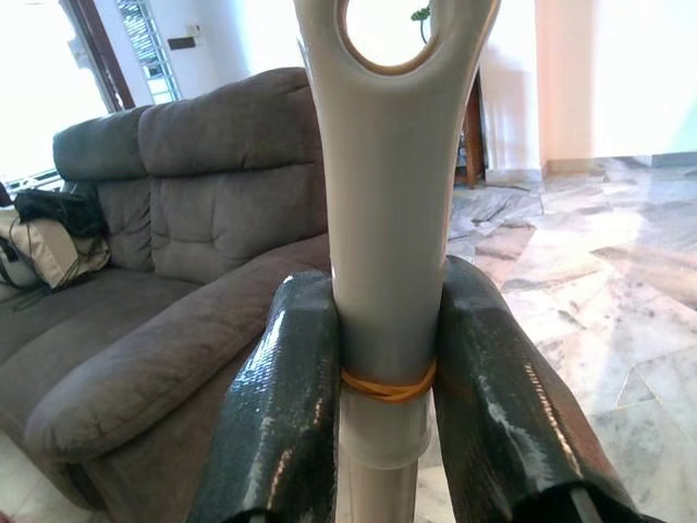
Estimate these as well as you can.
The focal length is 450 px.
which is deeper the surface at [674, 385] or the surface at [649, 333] surface at [649, 333]
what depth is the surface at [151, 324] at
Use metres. 0.845
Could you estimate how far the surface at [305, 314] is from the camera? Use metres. 0.077
